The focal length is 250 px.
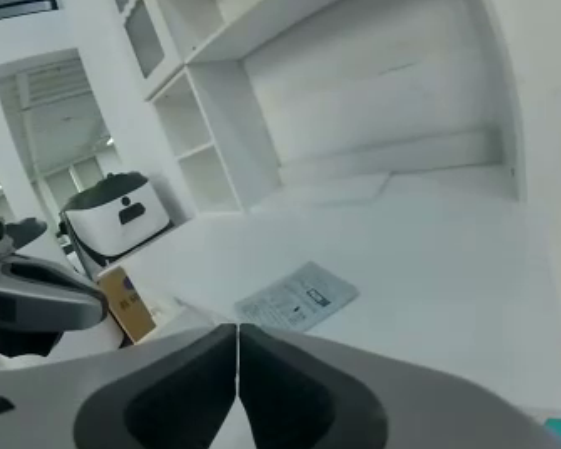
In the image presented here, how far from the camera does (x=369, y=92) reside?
0.639 metres

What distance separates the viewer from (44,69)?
151.2 cm

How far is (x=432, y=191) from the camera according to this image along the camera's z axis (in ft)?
1.735

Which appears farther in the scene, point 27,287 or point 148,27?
point 148,27

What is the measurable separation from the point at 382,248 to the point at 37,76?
10.399ft

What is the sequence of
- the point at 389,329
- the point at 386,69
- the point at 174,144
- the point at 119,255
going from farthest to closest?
the point at 119,255 > the point at 174,144 > the point at 386,69 > the point at 389,329

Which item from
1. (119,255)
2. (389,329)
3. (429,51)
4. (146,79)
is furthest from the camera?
(119,255)

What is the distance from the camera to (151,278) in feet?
1.870

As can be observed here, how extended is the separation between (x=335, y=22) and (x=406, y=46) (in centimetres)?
20.1

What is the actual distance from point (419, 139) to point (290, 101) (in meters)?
0.414

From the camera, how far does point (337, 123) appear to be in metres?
0.736

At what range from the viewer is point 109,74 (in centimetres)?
133.7

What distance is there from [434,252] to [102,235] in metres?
1.417

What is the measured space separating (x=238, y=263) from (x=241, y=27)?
1.904 ft

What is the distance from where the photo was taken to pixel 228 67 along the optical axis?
2.462ft

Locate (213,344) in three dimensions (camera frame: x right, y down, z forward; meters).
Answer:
(-0.025, 0.049, 0.095)

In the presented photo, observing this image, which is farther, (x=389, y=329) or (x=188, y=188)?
(x=188, y=188)

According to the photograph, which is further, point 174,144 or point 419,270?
point 174,144

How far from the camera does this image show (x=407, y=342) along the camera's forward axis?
250 mm

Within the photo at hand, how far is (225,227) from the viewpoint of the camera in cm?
75.0

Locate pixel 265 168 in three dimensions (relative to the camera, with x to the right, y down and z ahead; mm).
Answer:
(-51, -200, 889)

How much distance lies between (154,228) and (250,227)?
3.204ft

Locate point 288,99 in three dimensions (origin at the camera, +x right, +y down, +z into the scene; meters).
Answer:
(0.037, -0.410, 0.781)
